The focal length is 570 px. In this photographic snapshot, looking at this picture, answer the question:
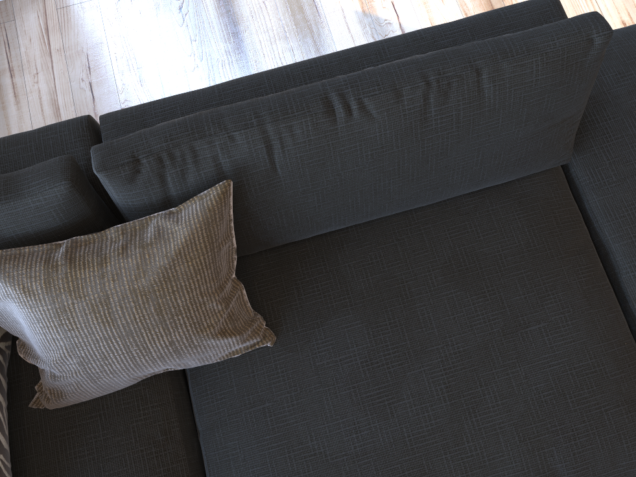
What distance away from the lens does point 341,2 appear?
1.88 metres

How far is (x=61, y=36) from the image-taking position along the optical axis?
6.16ft

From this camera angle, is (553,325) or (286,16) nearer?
(553,325)

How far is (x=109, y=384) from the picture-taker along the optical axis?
1111mm

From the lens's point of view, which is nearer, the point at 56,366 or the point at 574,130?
the point at 56,366

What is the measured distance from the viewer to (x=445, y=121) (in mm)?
1060

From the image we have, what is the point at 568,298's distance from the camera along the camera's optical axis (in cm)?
121

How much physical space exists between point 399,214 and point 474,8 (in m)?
0.95

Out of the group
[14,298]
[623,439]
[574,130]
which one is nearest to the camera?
[14,298]

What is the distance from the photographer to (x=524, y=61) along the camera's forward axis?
103 centimetres

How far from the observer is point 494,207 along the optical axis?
4.19 ft

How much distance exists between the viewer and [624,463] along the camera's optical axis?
3.71 feet

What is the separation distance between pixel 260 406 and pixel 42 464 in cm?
45

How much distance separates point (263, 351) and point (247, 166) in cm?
40

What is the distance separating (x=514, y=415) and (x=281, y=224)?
60 centimetres

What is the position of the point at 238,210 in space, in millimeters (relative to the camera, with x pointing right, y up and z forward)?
(-150, 53, 1092)

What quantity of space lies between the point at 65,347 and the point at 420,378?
2.23ft

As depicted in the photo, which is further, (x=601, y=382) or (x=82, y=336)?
(x=601, y=382)

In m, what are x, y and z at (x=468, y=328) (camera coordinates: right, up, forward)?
(0.31, -0.19, 1.19)

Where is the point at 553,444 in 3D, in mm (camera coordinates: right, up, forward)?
(463, -406, 1127)

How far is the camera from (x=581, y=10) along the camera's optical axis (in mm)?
1841

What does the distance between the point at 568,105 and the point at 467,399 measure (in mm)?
609

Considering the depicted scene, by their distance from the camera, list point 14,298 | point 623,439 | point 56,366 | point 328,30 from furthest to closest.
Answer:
1. point 328,30
2. point 623,439
3. point 56,366
4. point 14,298
